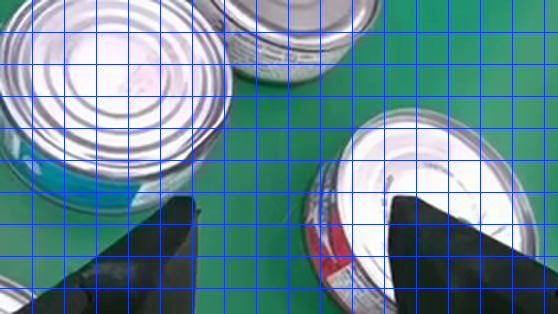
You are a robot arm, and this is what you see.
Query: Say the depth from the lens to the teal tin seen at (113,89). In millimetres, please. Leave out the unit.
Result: 214
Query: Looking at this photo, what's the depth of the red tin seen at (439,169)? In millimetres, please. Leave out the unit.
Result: 251
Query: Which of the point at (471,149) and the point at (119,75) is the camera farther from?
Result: point at (471,149)
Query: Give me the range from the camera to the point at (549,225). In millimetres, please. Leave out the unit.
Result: 308
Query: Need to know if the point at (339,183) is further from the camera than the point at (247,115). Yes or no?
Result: No
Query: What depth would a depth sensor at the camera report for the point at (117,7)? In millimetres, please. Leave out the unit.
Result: 226
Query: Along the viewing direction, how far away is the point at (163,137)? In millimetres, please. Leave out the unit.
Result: 215
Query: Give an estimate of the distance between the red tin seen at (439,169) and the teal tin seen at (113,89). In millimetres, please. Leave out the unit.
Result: 125
